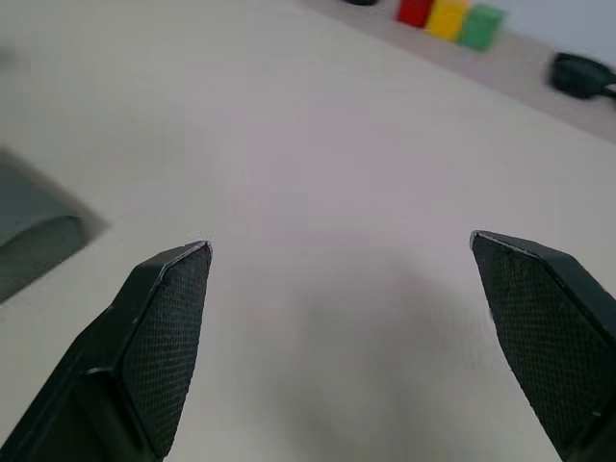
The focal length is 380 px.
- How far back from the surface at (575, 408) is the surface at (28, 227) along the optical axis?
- 11.8 cm
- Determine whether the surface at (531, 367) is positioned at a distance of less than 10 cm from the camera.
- yes
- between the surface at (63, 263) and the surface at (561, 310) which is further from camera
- the surface at (63, 263)
